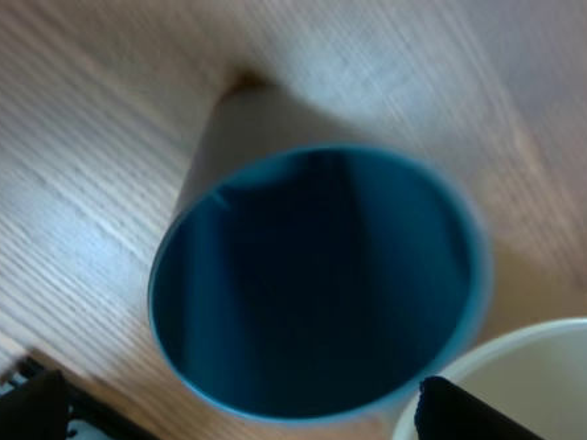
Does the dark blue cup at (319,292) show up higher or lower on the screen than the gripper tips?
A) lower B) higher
B)
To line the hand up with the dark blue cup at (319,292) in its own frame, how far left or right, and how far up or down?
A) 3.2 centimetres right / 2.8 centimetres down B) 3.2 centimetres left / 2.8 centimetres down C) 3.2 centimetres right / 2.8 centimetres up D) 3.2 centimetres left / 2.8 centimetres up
A)
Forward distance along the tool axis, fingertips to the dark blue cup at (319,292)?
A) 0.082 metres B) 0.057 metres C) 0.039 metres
A)
